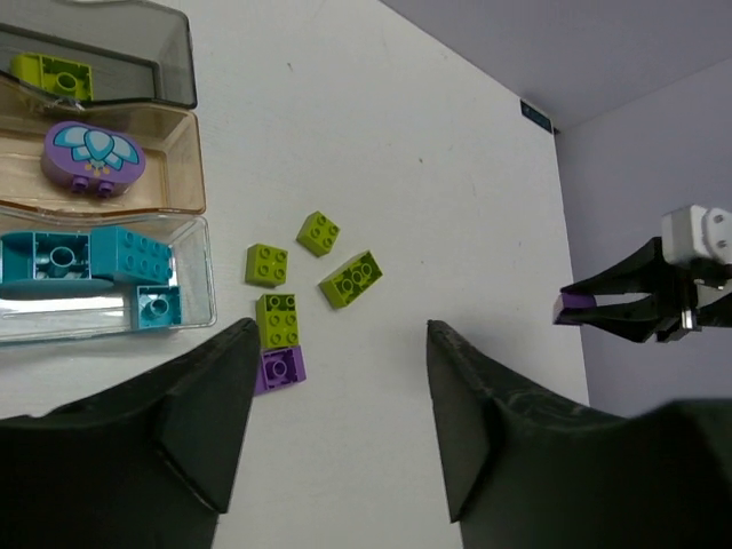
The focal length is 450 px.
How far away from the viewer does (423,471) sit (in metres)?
0.50

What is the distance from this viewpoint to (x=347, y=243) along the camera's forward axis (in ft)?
1.61

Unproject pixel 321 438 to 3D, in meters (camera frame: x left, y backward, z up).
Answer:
(0.034, -0.425, -0.152)

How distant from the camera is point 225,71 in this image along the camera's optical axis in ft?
1.43

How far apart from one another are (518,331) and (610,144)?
45.4 centimetres

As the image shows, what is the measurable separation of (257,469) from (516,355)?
41.9cm

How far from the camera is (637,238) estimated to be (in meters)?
0.79

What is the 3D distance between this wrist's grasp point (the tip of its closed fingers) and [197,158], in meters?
0.24

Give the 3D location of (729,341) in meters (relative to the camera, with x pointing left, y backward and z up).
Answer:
(-0.564, -0.674, -0.095)

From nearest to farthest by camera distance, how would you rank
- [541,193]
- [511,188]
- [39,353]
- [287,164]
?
[39,353] < [287,164] < [511,188] < [541,193]

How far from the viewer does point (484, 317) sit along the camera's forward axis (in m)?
0.62

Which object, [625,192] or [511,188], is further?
[625,192]

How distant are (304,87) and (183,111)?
19.9 cm

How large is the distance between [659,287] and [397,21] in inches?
19.13

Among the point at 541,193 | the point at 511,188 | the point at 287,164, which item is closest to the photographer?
the point at 287,164

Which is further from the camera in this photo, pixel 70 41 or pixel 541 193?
pixel 541 193

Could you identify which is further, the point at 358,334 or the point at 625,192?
the point at 625,192

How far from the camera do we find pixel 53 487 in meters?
0.05

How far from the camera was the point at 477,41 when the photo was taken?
69.0 centimetres

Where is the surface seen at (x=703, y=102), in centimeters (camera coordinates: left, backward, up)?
(-57.9, -74.2, 29.5)

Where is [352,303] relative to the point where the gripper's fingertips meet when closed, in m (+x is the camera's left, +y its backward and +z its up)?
(-0.001, -0.330, -0.010)

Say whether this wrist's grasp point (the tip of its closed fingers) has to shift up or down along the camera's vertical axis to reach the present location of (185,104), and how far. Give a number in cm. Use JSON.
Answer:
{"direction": "up", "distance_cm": 14.6}

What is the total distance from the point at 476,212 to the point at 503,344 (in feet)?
0.64

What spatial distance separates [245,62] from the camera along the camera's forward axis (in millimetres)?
452

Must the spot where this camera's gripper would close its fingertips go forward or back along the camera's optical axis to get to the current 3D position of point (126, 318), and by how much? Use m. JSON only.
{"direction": "forward", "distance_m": 0.189}

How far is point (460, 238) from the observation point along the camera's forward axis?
0.62 m

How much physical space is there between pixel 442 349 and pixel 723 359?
780 mm
